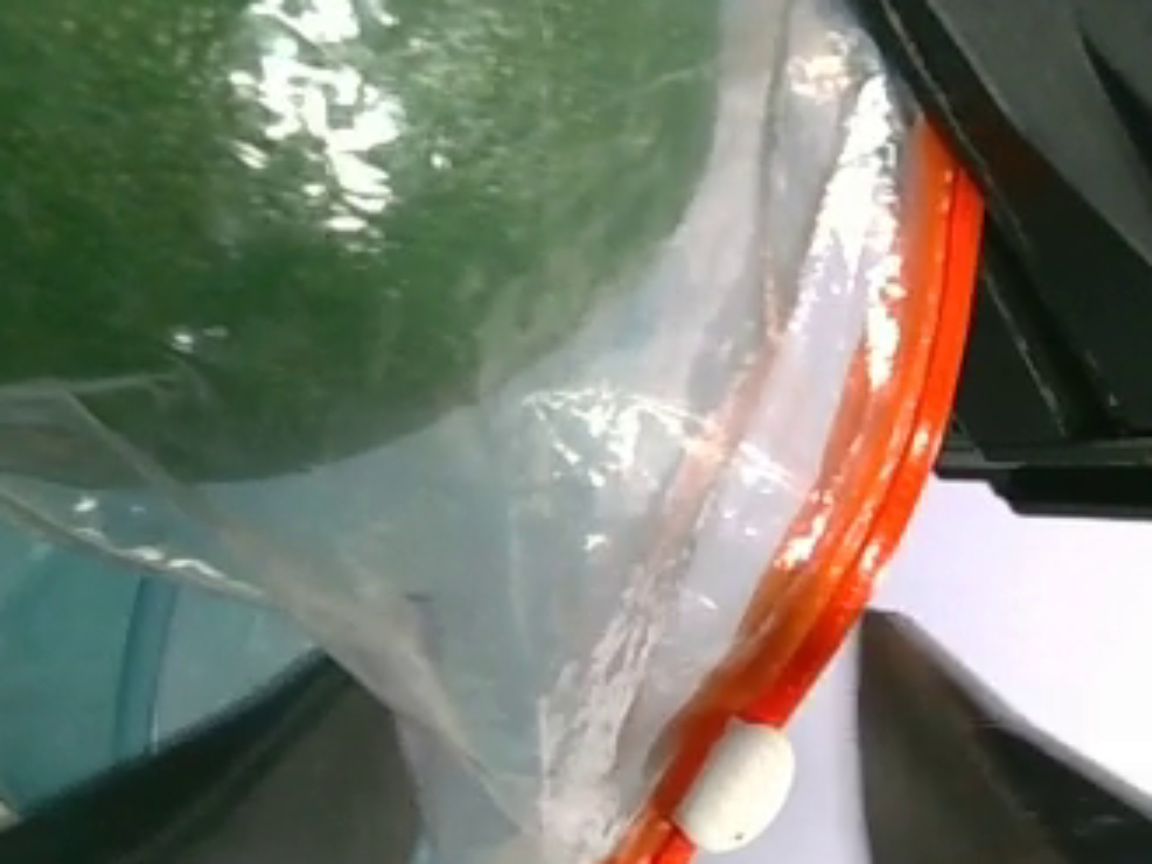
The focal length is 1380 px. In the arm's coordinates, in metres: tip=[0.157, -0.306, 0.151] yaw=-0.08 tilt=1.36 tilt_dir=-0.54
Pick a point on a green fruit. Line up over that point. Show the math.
Green fruit: at (148, 43)
Going straight down, the gripper lands at: (644, 633)
Gap right in the picture ≈ 0.023 m (measured in the arm's xy plane; from this camera angle, the point appears left of the landing spot)
Gap up in the picture ≈ 0.069 m
Picture right, in the arm's axes = (cos(yaw), sin(yaw)) = (cos(-0.08), sin(-0.08)) = (0.997, -0.080)
Picture up, in the arm's axes = (-sin(yaw), cos(yaw)) = (0.080, 0.997)
Move = gap right * picture right + gap up * picture up = 0.023 * (0.997, -0.080) + 0.069 * (0.080, 0.997) = (0.028, 0.067) m
Goal = tip + move = (0.157, -0.306) + (0.028, 0.067) = (0.185, -0.239) m
Distance to move = sqrt(0.028^2 + 0.067^2) = 0.073 m
Lined up already (within 0.02 m)? 0.073 >= 0.02, so no
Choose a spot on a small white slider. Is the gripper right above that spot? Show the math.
Small white slider: at (737, 795)
Going straight down, the gripper lands at: (644, 633)
Gap right in the picture ≈ -0.014 m (measured in the arm's xy plane; from this camera angle, the point appears right of the landing spot)
Gap up in the picture ≈ 0.003 m
Picture right, in the arm's axes = (cos(yaw), sin(yaw)) = (cos(-0.08), sin(-0.08)) = (0.997, -0.080)
Picture up, in the arm's axes = (-sin(yaw), cos(yaw)) = (0.080, 0.997)
Move = gap right * picture right + gap up * picture up = -0.014 * (0.997, -0.080) + 0.003 * (0.080, 0.997) = (-0.014, 0.004) m
Goal = tip + move = (0.157, -0.306) + (-0.014, 0.004) = (0.143, -0.302) m
Distance to move = sqrt((-0.014)^2 + 0.004^2) = 0.015 m
Lined up (within 0.02 m)? 0.015 < 0.02, so yes
